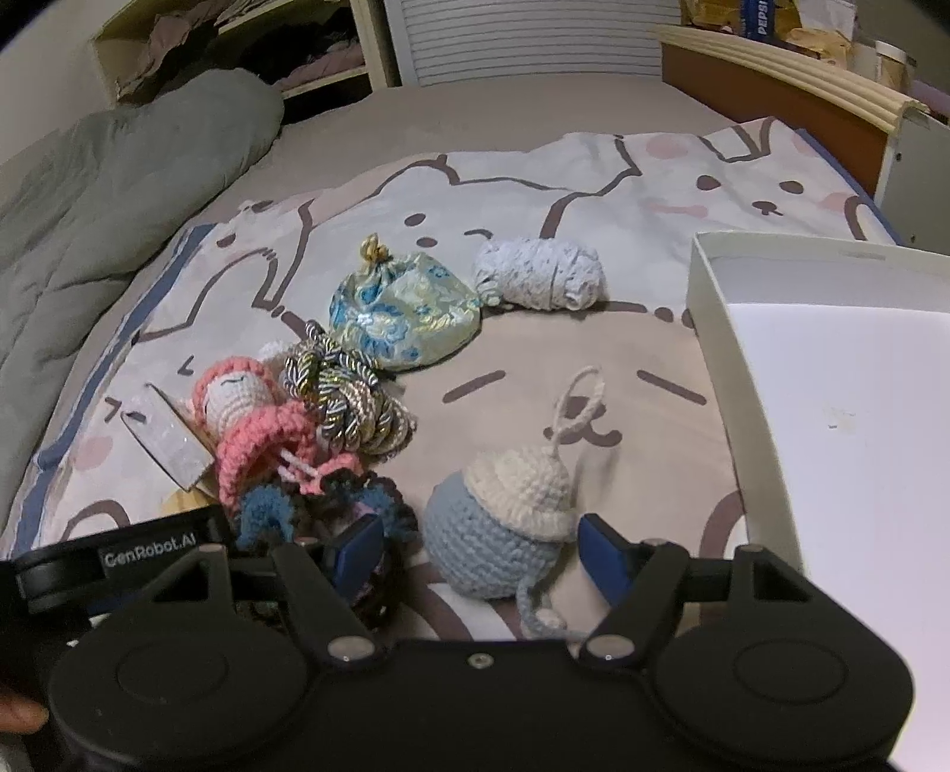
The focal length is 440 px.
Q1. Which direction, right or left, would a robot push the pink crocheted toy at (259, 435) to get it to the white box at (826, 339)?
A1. right

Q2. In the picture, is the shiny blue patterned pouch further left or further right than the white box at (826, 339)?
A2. left

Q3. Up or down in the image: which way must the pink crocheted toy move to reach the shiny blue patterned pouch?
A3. up

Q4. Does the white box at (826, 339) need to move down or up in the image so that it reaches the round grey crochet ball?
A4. down

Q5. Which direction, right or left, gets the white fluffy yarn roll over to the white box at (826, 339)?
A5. right

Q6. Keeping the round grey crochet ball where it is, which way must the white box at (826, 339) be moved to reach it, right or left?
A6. left

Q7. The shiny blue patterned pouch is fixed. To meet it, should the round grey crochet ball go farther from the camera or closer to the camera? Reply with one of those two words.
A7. farther

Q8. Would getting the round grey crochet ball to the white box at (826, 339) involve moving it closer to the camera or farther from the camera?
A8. farther

